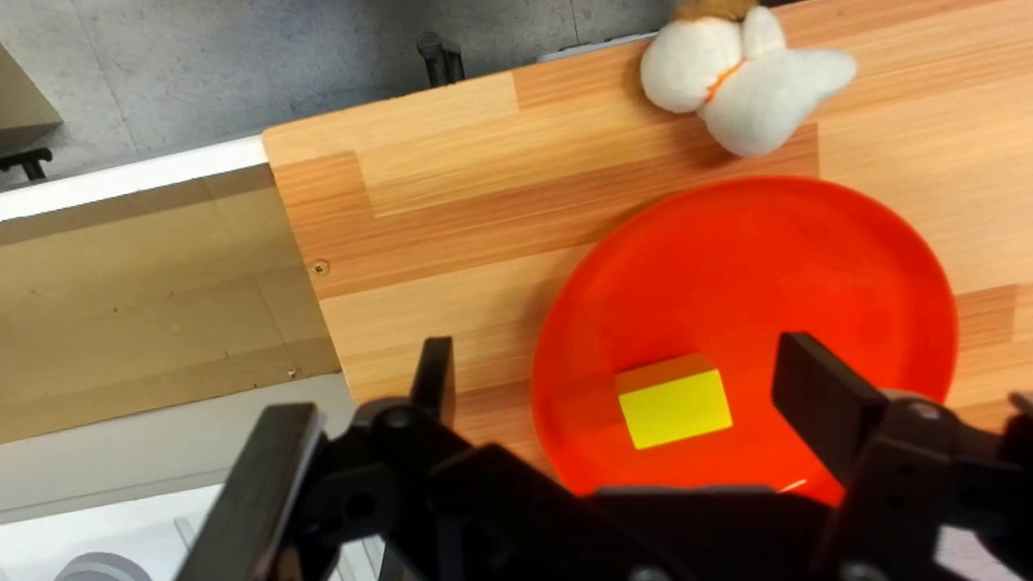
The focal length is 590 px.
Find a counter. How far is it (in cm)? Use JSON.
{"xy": [453, 185], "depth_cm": 25.1}
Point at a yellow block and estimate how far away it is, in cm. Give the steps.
Pixel: (675, 410)
Edge pixels: (622, 413), (723, 387)
Size in the image = √((723 - 622)² + (413 - 387)²) = 104 px
True size ≈ 4.2 cm
Distance from the camera = focal length · true size / size in the image = 590 · 4.2 / 104 = 23.8 cm
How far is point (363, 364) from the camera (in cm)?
28.2
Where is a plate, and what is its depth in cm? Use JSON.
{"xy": [750, 266], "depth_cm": 26.3}
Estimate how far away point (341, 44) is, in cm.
78.1
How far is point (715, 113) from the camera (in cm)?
21.3
